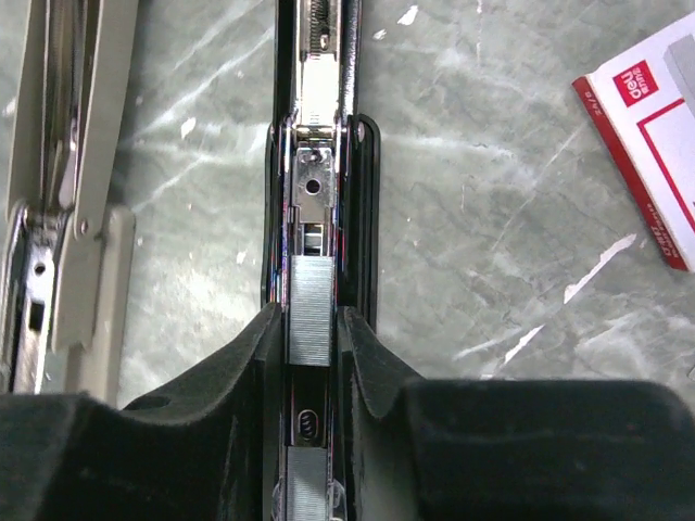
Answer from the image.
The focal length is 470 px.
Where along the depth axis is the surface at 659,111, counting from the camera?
13.9 cm from the camera.
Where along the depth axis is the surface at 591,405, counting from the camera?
3.4 cm from the camera.
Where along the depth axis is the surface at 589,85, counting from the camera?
14.1 cm from the camera.
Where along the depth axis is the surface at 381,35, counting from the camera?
15.2 cm from the camera.
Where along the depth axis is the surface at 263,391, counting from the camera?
9.1 cm from the camera.
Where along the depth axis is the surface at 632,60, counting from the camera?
13.7 cm from the camera.
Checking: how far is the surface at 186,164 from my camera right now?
I'd estimate 16.3 cm.
